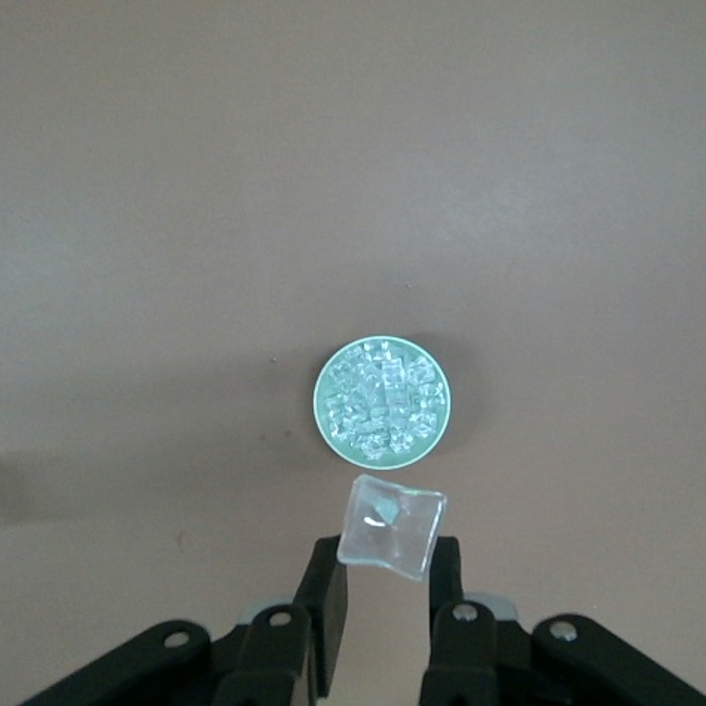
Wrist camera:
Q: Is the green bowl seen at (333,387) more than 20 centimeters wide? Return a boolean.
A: False
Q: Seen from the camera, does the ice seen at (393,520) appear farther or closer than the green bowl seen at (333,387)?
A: closer
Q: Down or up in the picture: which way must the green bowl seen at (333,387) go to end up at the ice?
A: down
